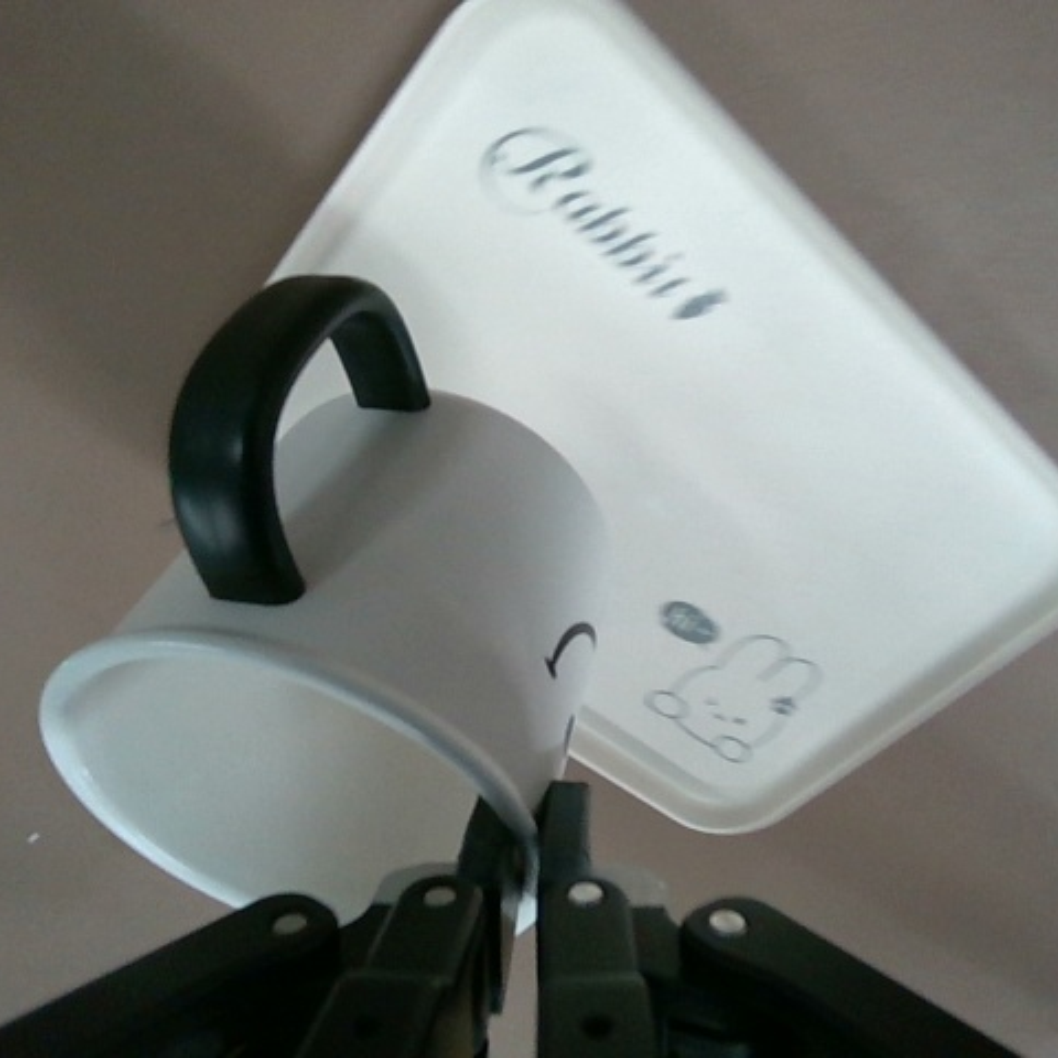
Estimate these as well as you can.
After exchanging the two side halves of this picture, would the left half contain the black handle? no
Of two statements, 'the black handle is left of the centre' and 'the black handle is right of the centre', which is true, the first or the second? the first
